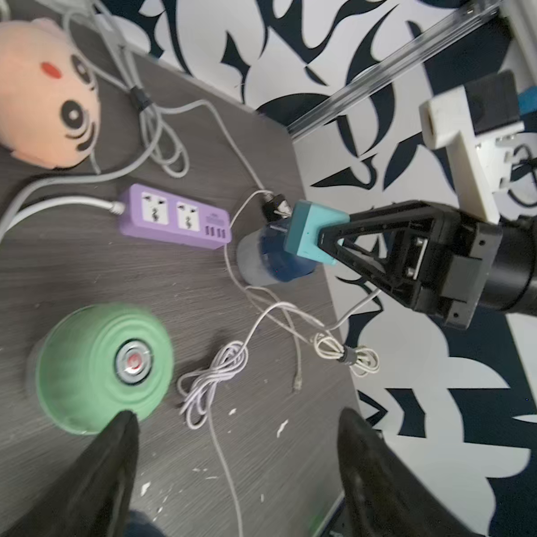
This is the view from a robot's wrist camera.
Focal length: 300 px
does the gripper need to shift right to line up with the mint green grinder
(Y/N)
N.
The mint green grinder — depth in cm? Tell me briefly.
19.1 cm or so.
